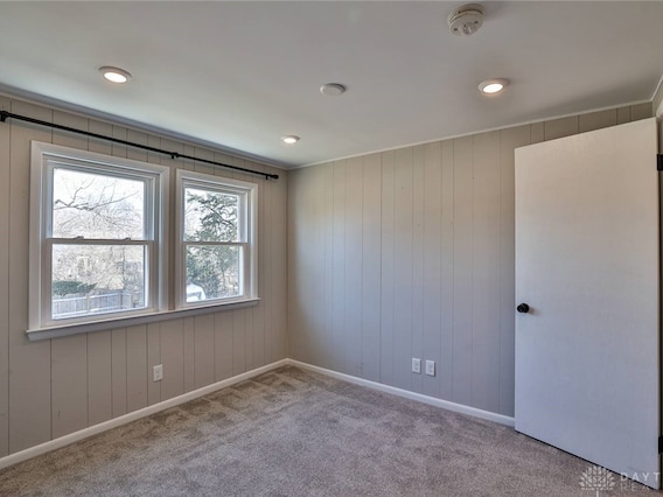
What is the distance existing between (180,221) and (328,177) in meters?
1.59

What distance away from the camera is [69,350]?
8.34 feet

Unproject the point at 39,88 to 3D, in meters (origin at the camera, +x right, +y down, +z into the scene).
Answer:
(-1.79, -0.99, 2.21)

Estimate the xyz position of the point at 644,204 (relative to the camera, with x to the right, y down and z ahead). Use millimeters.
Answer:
(1823, -255, 2044)

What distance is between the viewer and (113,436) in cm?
262

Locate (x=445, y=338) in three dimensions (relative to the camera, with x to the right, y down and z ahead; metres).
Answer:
(0.99, 0.79, 3.09)

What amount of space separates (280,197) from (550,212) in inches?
109

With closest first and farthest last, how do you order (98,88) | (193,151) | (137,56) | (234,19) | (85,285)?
(234,19)
(137,56)
(98,88)
(85,285)
(193,151)

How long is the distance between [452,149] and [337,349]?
7.55 feet

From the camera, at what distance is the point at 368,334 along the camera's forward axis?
11.8ft

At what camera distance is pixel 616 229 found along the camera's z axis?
7.04 ft

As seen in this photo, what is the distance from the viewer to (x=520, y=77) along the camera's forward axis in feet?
6.59

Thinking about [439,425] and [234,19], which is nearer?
[234,19]

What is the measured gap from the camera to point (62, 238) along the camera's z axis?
8.33 feet

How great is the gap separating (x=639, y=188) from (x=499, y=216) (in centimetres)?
89

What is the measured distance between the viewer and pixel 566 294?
2348 mm

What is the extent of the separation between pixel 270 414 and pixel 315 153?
2464mm

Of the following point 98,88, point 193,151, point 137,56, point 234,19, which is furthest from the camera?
point 193,151

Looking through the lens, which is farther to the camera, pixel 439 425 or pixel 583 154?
pixel 439 425

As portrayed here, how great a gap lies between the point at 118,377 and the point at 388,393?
7.61 ft

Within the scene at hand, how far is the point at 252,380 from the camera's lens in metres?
3.71

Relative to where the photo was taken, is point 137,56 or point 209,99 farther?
point 209,99

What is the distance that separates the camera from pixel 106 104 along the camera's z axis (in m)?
2.44
